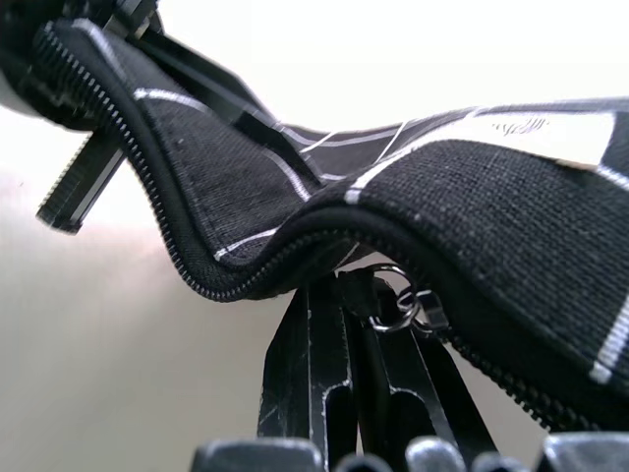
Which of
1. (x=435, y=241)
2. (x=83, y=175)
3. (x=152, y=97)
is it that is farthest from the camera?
(x=83, y=175)

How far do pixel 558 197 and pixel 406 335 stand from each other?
3.2cm

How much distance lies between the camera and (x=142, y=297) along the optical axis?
16.3 cm

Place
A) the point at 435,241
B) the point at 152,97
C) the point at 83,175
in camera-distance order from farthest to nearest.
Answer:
the point at 83,175, the point at 152,97, the point at 435,241

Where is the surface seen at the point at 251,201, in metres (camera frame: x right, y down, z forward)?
(-0.013, -0.008, 0.083)

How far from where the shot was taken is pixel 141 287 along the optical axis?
0.545ft

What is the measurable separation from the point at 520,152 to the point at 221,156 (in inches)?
2.27

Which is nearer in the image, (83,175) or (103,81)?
(103,81)

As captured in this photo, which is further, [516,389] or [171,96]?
[171,96]

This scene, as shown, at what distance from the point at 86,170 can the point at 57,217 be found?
18 mm

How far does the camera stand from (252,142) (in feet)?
0.337

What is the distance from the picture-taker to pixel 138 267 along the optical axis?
0.172m

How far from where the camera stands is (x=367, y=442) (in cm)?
6.2

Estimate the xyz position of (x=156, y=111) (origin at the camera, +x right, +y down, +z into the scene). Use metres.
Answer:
(-0.030, -0.025, 0.077)

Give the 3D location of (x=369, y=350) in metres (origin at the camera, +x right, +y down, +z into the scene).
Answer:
(0.010, 0.019, 0.065)

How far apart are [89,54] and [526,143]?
9.1cm

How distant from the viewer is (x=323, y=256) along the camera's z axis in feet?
0.216

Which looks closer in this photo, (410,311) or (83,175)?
(410,311)

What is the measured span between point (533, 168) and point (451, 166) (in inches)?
0.54

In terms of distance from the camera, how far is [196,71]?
124 millimetres

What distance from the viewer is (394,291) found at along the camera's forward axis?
7.0 centimetres

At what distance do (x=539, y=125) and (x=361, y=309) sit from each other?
45 mm

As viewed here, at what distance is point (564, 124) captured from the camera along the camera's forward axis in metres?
0.065
